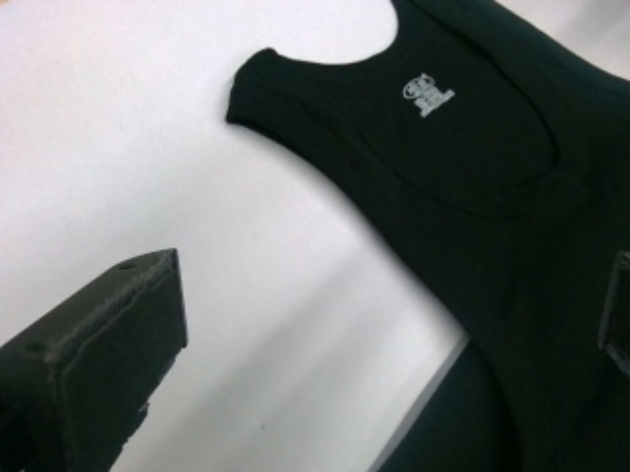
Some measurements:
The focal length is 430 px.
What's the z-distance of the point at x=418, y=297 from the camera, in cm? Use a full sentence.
The camera sees the point at x=418, y=297 at a depth of 20 cm.
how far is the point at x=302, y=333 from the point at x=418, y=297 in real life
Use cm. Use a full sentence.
The distance from the point at x=418, y=297 to the point at x=302, y=333 is 6 cm.
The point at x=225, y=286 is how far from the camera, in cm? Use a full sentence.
The distance between the lens and the point at x=225, y=286 is 19 cm.
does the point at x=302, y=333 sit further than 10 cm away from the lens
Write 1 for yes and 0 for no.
1
